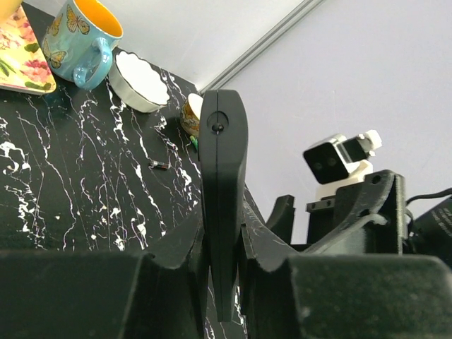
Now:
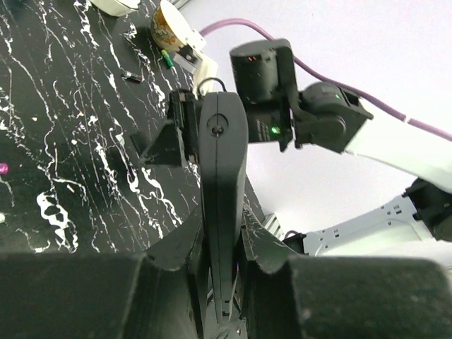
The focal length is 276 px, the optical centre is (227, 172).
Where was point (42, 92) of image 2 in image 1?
[69, 191]
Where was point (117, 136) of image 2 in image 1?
[139, 226]
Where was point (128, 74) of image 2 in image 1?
[155, 163]
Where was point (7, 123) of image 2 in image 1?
[30, 224]
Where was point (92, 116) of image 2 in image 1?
[115, 209]
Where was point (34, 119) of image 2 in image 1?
[57, 217]
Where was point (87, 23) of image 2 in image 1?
[120, 122]
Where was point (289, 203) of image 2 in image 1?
hidden
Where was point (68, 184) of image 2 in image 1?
hidden
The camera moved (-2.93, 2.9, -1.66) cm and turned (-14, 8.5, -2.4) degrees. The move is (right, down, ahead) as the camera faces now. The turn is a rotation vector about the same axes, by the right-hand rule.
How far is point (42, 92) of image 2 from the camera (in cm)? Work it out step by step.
Same point in image 1: (69, 191)
Lens distortion: small
Without the rotation = (69, 191) rotated by (14, -8.5, 2.4) degrees = (6, 113)
Shift in x = 6 - 42 = -36 px
Pixels from centre = 6 - 227 = -221 px
Depth = (focal length * move right - pixels from centre * move ahead) / shift = (276 * (-2.93) - (-221) * (-1.66)) / (-36) = (-808.68 - 366.86) / (-36) = -1175.54 / (-36) = 32.7 cm
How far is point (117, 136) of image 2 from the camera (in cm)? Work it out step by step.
Same point in image 1: (139, 226)
Lens distortion: small
Without the rotation = (139, 226) rotated by (14, -8.5, 2.4) degrees = (92, 154)
Shift in x = 92 - 117 = -25 px
Pixels from centre = 92 - 227 = -135 px
Depth = (focal length * move right - pixels from centre * move ahead) / shift = (276 * (-2.93) - (-135) * (-1.66)) / (-25) = (-808.68 - 224.1) / (-25) = -1032.78 / (-25) = 41.3 cm
